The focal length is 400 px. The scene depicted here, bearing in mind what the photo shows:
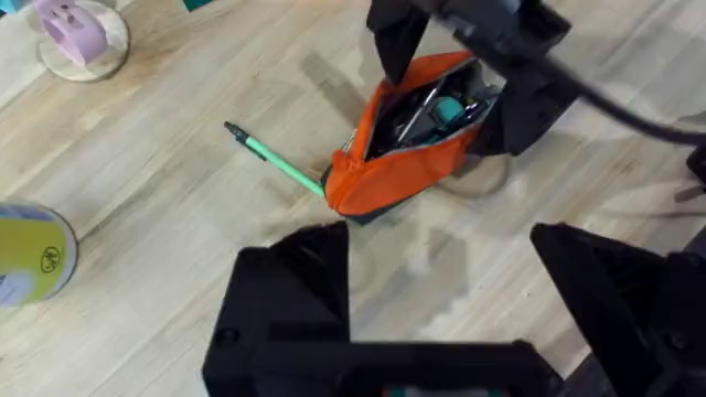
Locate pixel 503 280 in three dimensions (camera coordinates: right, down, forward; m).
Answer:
(0.178, 0.090, 0.465)

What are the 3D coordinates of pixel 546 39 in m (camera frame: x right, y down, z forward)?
(0.138, -0.115, 0.283)

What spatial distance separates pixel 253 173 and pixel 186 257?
12.0cm

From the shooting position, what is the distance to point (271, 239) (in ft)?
1.515

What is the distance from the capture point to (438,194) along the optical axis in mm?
475

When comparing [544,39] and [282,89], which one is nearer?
[544,39]

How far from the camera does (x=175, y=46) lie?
0.484 m

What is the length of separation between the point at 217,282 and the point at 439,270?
0.829 ft

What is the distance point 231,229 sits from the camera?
1.512 ft

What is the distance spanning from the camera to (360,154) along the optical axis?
1.236ft

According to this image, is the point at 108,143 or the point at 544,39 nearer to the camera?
the point at 544,39

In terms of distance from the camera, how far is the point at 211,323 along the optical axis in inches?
17.62

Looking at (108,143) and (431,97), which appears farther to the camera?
(108,143)

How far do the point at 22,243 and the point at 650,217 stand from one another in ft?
2.204

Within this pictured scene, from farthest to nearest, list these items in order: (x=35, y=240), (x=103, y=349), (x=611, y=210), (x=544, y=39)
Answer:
(x=611, y=210), (x=103, y=349), (x=35, y=240), (x=544, y=39)

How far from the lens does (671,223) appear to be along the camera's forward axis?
48.1 centimetres

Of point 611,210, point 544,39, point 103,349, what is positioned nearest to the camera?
point 544,39

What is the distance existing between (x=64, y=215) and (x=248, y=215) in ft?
0.680

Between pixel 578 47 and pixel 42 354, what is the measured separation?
2.363 ft

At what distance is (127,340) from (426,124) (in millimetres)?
407

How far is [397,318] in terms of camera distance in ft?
1.495

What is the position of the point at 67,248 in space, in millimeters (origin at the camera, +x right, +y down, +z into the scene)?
(-305, 50, 434)

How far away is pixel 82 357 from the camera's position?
0.438m
